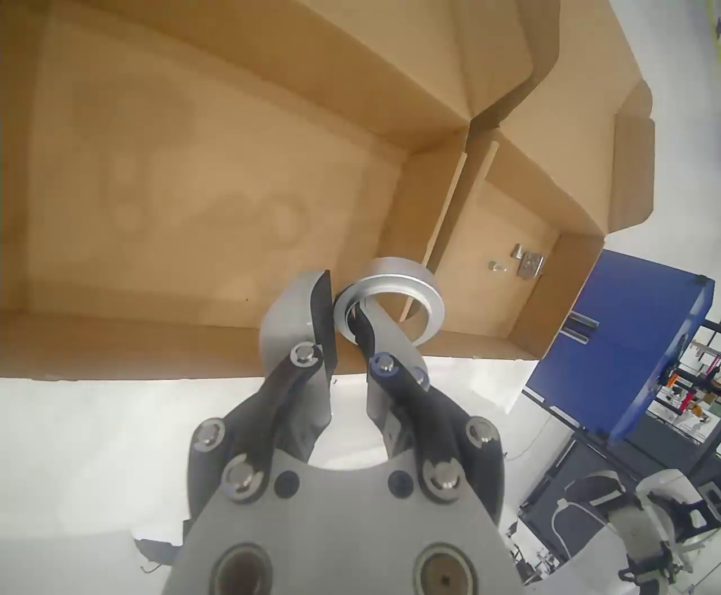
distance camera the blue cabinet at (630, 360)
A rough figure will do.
0.86 meters
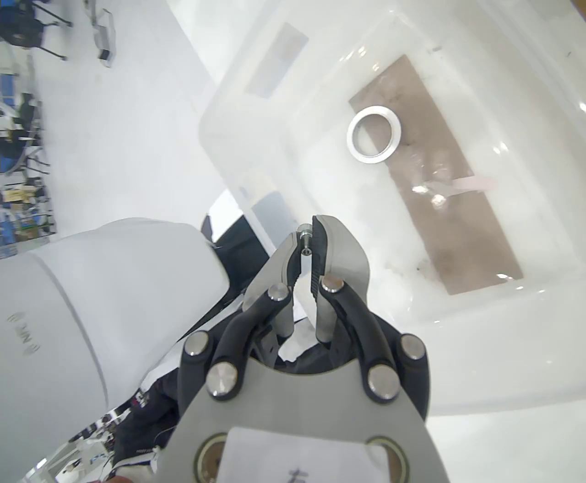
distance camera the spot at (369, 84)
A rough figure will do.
0.20 meters
